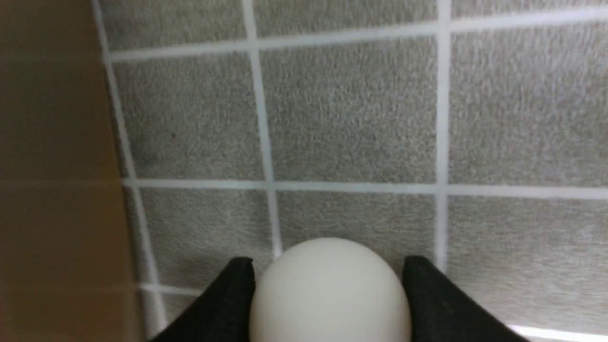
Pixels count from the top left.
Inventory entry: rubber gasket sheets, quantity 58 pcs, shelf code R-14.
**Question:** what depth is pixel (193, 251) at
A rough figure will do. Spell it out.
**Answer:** one hundred forty-two millimetres

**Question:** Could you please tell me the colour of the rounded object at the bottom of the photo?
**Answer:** White

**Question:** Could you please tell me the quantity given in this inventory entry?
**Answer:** 58 pcs

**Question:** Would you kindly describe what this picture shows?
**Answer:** A smooth, rounded white object sits between two dark gripper fingers over a grey surface marked with a grid of pale lines, with a blurry brown object along the left side.

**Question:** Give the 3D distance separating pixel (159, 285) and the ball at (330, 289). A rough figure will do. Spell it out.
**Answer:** eighty-three millimetres

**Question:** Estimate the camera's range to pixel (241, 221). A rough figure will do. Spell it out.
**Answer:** one hundred thirty-three millimetres

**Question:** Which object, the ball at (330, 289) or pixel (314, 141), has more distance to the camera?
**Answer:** pixel (314, 141)

